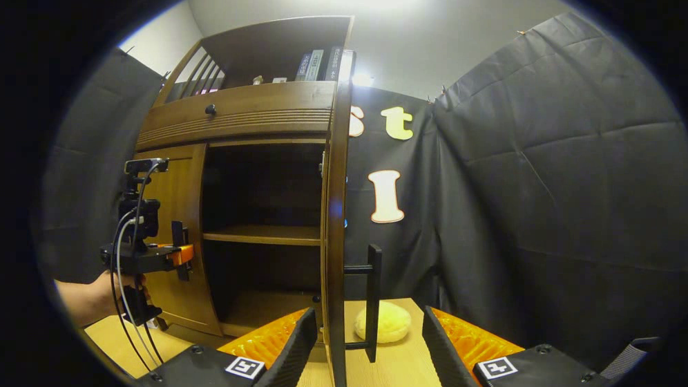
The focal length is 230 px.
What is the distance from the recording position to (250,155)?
51.8 cm

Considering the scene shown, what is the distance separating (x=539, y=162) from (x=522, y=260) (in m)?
0.395

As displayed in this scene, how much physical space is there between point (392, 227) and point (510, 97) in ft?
3.222

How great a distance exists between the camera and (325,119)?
1.406 feet

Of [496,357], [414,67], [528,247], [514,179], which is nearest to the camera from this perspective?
[496,357]

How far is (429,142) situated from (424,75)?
0.762 m

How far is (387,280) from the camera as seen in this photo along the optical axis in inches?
46.68

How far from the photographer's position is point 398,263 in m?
1.201

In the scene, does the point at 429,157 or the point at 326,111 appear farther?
the point at 429,157

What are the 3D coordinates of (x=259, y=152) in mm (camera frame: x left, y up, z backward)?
(204, 115, -501)

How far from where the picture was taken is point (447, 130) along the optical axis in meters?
1.153

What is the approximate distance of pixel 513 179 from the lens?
638mm

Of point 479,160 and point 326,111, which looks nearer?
point 326,111

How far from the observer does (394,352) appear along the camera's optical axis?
0.455 metres

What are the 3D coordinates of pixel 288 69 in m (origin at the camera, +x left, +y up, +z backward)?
(0.258, 0.618, -0.811)

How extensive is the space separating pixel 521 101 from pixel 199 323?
132.1 centimetres

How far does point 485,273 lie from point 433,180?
2.277 feet

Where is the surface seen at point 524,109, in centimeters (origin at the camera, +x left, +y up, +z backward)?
(-66.2, 39.9, -58.2)

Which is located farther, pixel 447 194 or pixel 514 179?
pixel 447 194

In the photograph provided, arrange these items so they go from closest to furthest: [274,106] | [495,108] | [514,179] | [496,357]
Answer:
[496,357] → [274,106] → [514,179] → [495,108]

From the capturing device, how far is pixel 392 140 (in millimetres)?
1322

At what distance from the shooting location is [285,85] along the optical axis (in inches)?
17.56

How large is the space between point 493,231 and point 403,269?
64.3cm
